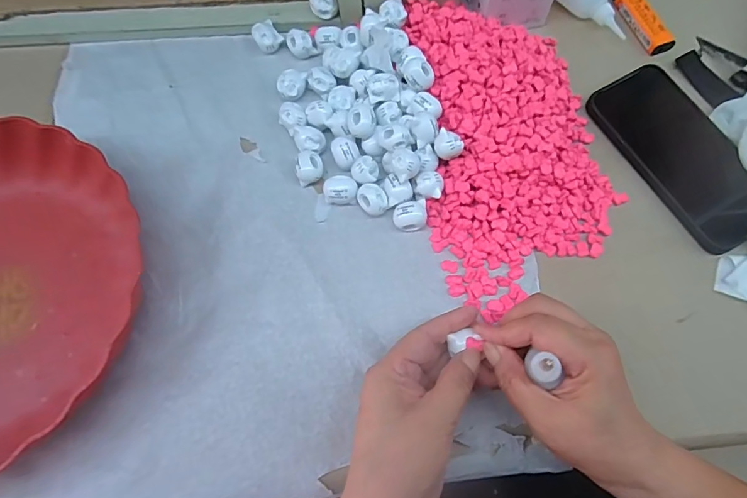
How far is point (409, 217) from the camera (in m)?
0.336
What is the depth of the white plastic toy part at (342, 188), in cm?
35.6
